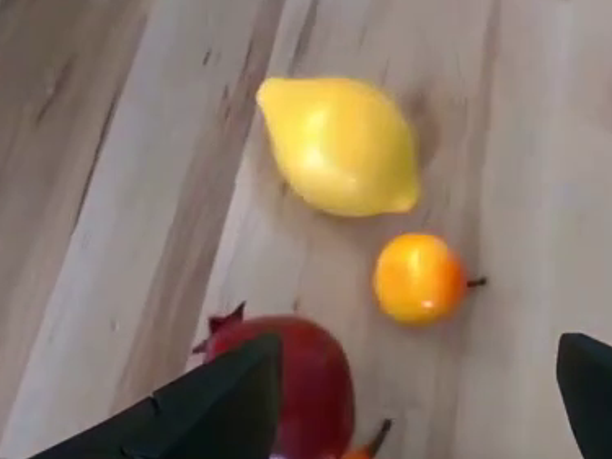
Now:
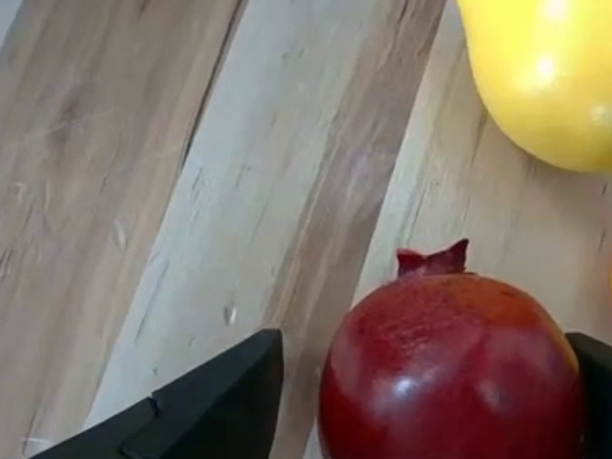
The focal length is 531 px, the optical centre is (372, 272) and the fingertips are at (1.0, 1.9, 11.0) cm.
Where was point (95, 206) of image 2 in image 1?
[11, 257]
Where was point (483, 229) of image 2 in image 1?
[289, 252]
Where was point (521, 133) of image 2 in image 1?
[303, 194]
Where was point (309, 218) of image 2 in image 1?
[168, 254]
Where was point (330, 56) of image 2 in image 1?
[175, 148]
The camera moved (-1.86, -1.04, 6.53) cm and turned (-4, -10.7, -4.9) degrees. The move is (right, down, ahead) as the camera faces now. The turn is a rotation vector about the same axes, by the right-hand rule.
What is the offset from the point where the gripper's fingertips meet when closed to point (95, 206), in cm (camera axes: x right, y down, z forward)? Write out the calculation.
In image 1: (11, 257)
Lens distortion: small
With the camera's turn undone = (11, 257) rotated by (4, 10.7, 4.9) degrees = (143, 199)
Parallax in x = 143 - 95 = 48 px
Pixels from centre = 143 - 372 = -229 px
Depth = (focal length * move right - pixels from centre * move ahead) / parallax = (531 * (-1.86) - (-229) * 6.53) / 48 = (-987.66 - (-1495.37)) / 48 = 507.71 / 48 = 10.6 cm
Right of the camera = (x - centre x) * depth / focal length = (95 - 372) * 10.6 / 531 = -5.5 cm
Down from the camera = (y - centre y) * depth / focal length = (206 - 272) * 10.6 / 531 = -1.3 cm
From the fingertips = (right, down, depth) - fingertips = (-5.5, -1.3, 10.6) - (1.0, 1.9, 11.0) = (-6.5, -3.2, -0.4) cm
Would closing now pinch that exact spot? no
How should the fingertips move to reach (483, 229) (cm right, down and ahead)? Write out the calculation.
In image 1: (289, 252)
Lens distortion: small
With the camera's turn undone = (289, 252) rotated by (4, 10.7, 4.9) degrees = (392, 212)
Parallax in x = 392 - 483 = -91 px
Pixels from centre = 392 - 372 = 20 px
Depth = (focal length * move right - pixels from centre * move ahead) / parallax = (531 * (-1.86) - 20 * 6.53) / (-91) = (-987.66 - 130.6) / (-91) = -1118.26 / (-91) = 12.3 cm
Right of the camera = (x - centre x) * depth / focal length = (483 - 372) * 12.3 / 531 = 2.6 cm
Down from the camera = (y - centre y) * depth / focal length = (229 - 272) * 12.3 / 531 = -1.0 cm
From the fingertips = (right, down, depth) - fingertips = (2.6, -1.0, 12.3) - (1.0, 1.9, 11.0) = (1.6, -2.9, 1.3) cm
Would closing now pinch that exact spot? no
